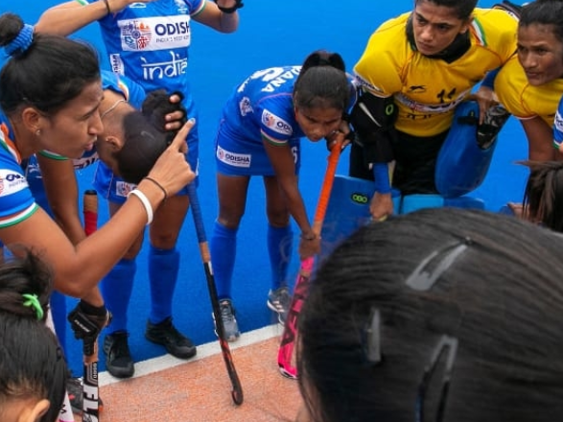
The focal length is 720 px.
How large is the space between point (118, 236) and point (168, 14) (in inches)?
64.4

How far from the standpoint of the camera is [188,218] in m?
4.92

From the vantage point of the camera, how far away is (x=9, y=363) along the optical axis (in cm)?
135

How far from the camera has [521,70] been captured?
11.3 ft

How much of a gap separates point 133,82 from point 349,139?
3.40 feet

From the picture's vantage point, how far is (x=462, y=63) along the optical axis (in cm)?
335

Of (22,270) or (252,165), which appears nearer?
(22,270)

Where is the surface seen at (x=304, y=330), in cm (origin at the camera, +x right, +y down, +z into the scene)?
(3, 15, 92)

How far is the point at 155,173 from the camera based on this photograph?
87.6 inches

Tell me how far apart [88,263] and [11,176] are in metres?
0.34

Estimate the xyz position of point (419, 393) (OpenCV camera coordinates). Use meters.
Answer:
(0.14, 0.19, 0.76)

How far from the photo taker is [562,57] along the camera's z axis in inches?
130

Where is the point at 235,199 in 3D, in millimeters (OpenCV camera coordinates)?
(-229, -58, 3509)

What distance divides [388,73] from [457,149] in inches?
20.6

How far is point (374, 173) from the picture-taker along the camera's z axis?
12.0ft

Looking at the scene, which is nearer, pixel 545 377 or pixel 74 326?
pixel 545 377

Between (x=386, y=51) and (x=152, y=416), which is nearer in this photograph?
(x=152, y=416)

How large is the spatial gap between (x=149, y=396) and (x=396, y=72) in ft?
5.93

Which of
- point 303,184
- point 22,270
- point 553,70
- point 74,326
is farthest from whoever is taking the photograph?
point 303,184

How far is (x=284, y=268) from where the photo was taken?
12.2 feet

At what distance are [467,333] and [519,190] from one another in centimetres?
495

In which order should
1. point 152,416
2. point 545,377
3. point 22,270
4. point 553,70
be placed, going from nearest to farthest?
point 545,377, point 22,270, point 152,416, point 553,70

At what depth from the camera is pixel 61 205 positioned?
99.5 inches
